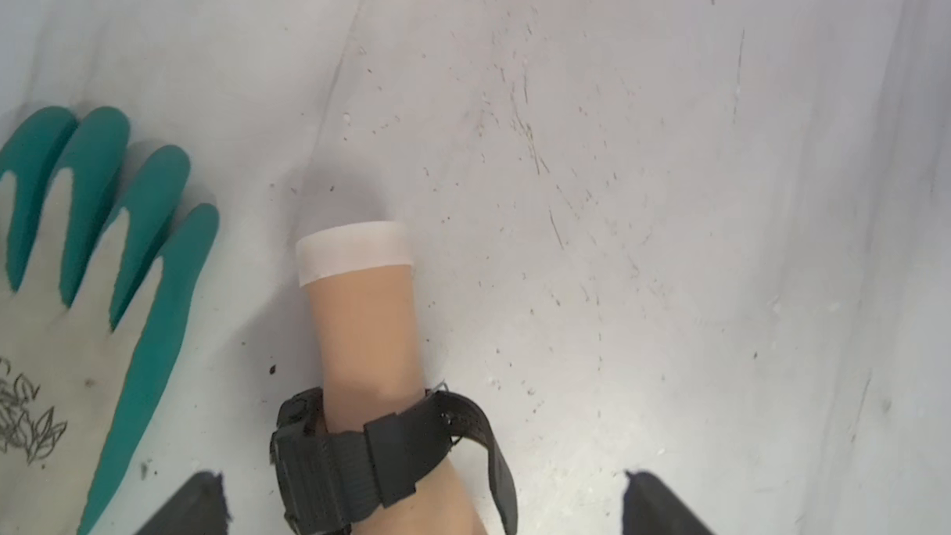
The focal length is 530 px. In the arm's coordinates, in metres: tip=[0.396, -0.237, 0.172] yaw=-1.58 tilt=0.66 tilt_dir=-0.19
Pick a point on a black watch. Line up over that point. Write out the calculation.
Black watch: at (344, 473)
Where the gripper would land: (391, 400)
Gap right in the image ≈ -0.016 m
Gap up in the image ≈ -0.018 m
Image right, in the arm's axes = (cos(yaw), sin(yaw)) = (cos(-1.58), sin(-1.58)) = (-0.009, -1.000)
Image up, in the arm's axes = (-sin(yaw), cos(yaw)) = (1.000, -0.009)
Move = gap right * image right + gap up * image up = -0.016 * (-0.009, -1.000) + (-0.018) * (1.000, -0.009) = (-0.018, 0.016) m
Goal = tip + move = (0.396, -0.237) + (-0.018, 0.016) = (0.378, -0.221) m
Distance to move = sqrt((-0.018)^2 + 0.016^2) = 0.024 m
Already lined up (within 0.02 m)? 0.024 >= 0.02, so no
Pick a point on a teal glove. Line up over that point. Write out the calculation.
Teal glove: at (16, 362)
Where the gripper would land: (391, 400)
Gap right in the image ≈ -0.144 m
Gap up in the image ≈ 0.014 m
Image right, in the arm's axes = (cos(yaw), sin(yaw)) = (cos(-1.58), sin(-1.58)) = (-0.009, -1.000)
Image up, in the arm's axes = (-sin(yaw), cos(yaw)) = (1.000, -0.009)
Move = gap right * image right + gap up * image up = -0.144 * (-0.009, -1.000) + 0.014 * (1.000, -0.009) = (0.015, 0.144) m
Goal = tip + move = (0.396, -0.237) + (0.015, 0.144) = (0.411, -0.093) m
Distance to move = sqrt(0.015^2 + 0.144^2) = 0.145 m
Already lined up (within 0.02 m)? 0.145 >= 0.02, so no
